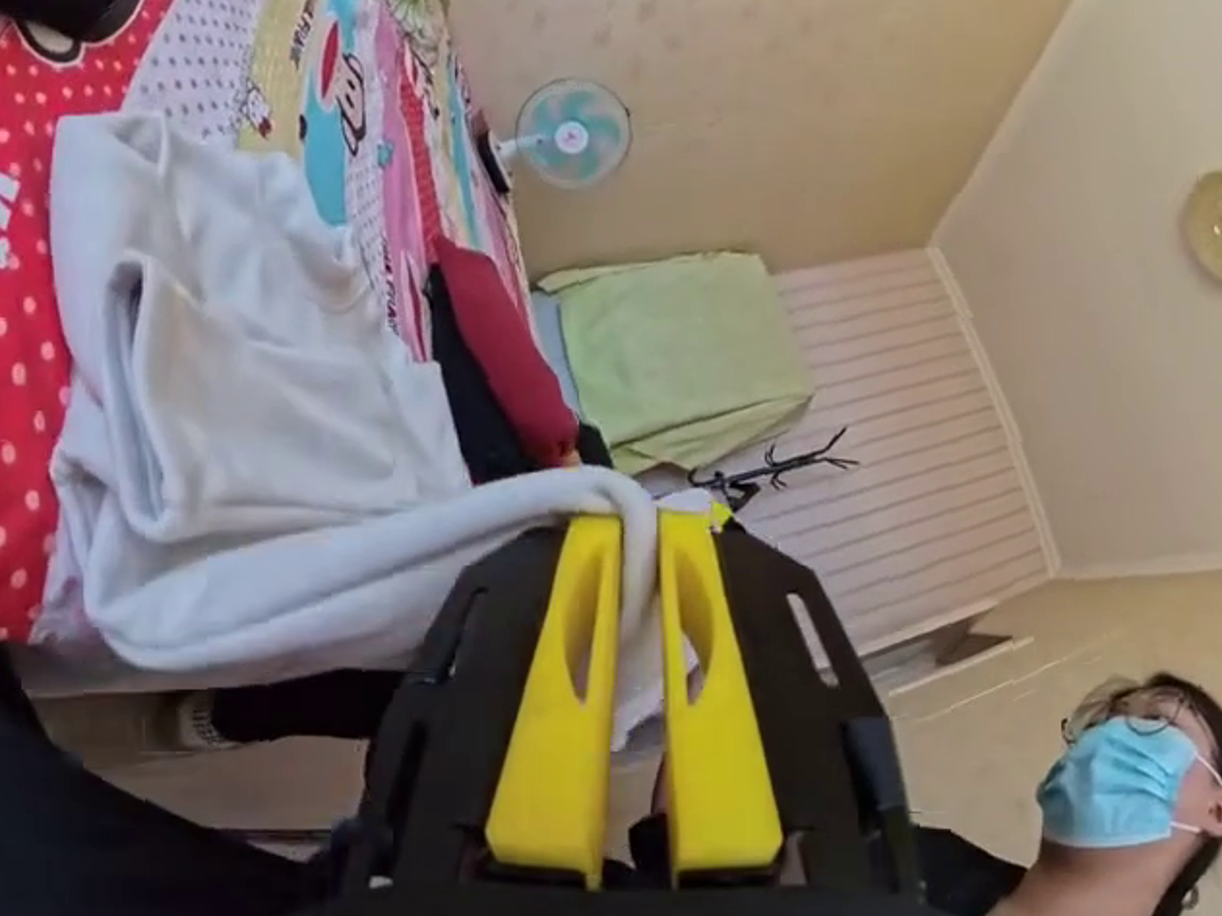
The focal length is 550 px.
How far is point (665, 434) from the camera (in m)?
2.459
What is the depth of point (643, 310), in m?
2.444
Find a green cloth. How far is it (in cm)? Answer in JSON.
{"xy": [688, 365], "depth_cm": 245.1}
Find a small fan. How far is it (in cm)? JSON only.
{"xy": [574, 132], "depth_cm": 138.5}
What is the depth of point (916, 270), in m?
2.958
